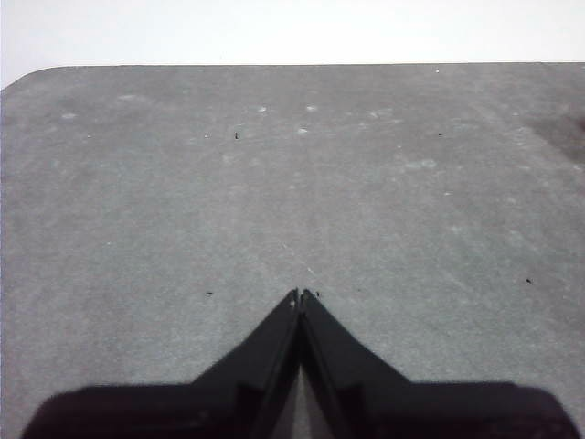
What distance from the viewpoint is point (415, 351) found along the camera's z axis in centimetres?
23.9

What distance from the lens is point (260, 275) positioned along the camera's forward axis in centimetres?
28.7

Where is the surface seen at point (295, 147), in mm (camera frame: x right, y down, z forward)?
(-4, -78, 447)

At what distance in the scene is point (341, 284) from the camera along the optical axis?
0.281m

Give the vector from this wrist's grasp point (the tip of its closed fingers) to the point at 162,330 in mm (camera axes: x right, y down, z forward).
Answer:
(-82, 39, 116)

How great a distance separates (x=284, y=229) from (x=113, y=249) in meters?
0.128

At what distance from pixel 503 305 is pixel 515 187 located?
16.1cm

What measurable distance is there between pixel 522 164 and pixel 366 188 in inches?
6.72

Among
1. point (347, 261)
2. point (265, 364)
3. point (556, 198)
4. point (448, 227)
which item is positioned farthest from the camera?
point (556, 198)

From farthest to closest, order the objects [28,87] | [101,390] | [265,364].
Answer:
1. [28,87]
2. [265,364]
3. [101,390]

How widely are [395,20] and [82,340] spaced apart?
0.633m

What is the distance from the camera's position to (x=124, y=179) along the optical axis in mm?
388

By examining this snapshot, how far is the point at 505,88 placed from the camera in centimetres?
60.3

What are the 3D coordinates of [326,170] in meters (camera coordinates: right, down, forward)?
(0.027, -0.049, 0.407)

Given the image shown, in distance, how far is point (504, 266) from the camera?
0.980 ft

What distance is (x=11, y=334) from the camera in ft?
0.804

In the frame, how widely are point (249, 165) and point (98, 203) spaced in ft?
0.461

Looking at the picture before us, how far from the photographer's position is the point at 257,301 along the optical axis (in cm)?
26.8

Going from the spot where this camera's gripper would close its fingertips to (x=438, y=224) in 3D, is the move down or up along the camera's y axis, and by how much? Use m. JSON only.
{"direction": "up", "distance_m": 0.023}

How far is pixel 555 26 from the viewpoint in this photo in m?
0.675

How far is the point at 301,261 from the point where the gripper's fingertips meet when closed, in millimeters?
168

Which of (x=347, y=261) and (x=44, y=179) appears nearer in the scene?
(x=347, y=261)

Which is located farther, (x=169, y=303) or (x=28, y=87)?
(x=28, y=87)

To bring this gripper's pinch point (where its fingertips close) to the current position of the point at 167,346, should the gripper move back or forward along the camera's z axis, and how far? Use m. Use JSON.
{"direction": "forward", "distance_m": 0.107}

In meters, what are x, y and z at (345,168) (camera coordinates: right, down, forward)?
(0.045, -0.051, 0.411)

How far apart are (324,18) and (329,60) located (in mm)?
64

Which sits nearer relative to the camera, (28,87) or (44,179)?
(44,179)
